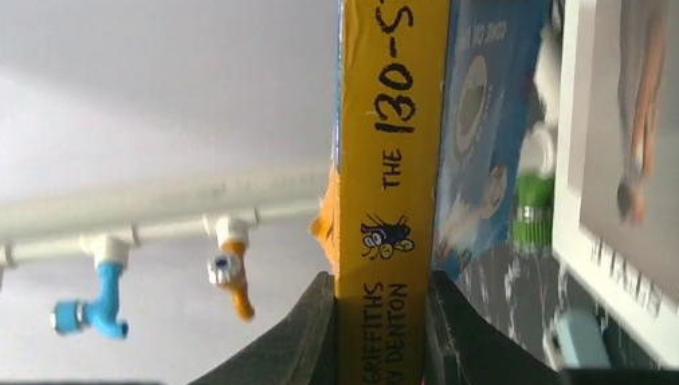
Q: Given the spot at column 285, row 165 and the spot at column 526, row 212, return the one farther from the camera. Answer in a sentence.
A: Given the spot at column 285, row 165 and the spot at column 526, row 212, the farther one from the lens is the spot at column 285, row 165.
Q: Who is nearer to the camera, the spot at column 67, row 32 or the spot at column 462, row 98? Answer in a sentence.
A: Of the spot at column 67, row 32 and the spot at column 462, row 98, nearest the camera position is the spot at column 462, row 98.
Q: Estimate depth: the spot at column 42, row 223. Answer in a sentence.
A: In camera coordinates, the spot at column 42, row 223 has a depth of 33.5 in.
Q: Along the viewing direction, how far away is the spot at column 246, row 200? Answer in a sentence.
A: Seen from the camera, the spot at column 246, row 200 lies at a depth of 34.2 in.
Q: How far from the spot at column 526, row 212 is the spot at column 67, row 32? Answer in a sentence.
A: The direct distance between the spot at column 67, row 32 and the spot at column 526, row 212 works out to 27.4 in.
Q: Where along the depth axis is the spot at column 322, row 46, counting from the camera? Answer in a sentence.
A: The depth of the spot at column 322, row 46 is 34.0 in.
